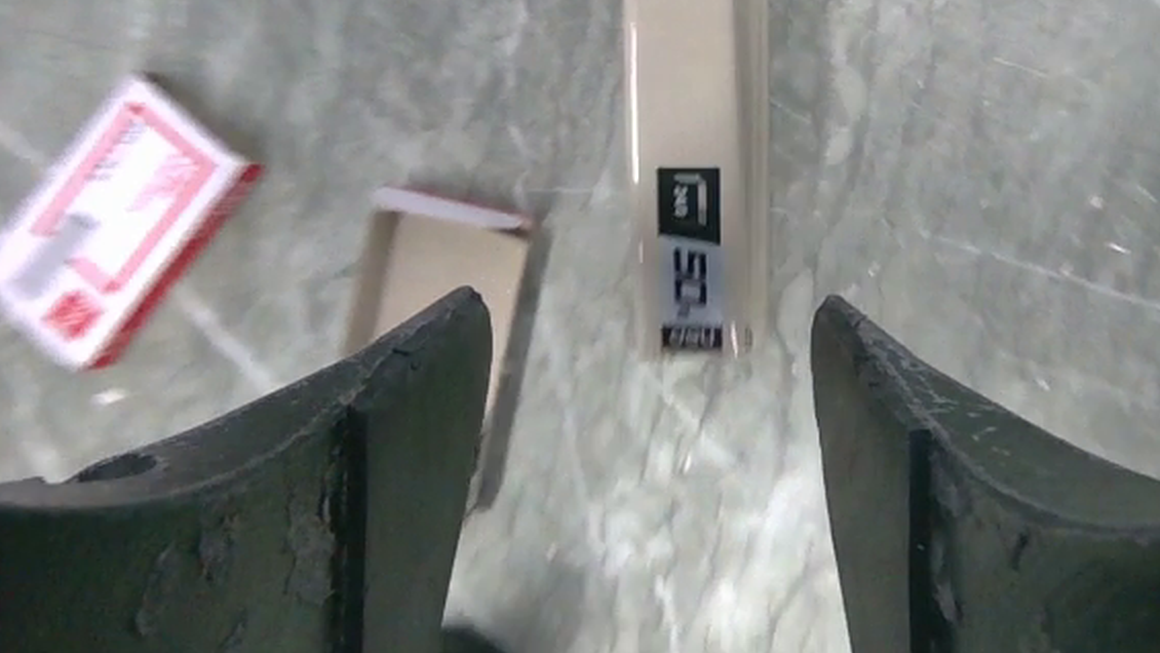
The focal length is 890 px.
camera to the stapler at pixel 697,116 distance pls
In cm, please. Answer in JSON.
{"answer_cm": 17.8}
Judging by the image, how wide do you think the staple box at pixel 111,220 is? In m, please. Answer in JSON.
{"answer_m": 0.042}
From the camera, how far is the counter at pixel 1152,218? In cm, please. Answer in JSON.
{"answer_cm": 21.3}
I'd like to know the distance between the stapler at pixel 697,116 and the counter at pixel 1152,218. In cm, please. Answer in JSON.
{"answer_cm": 11.8}
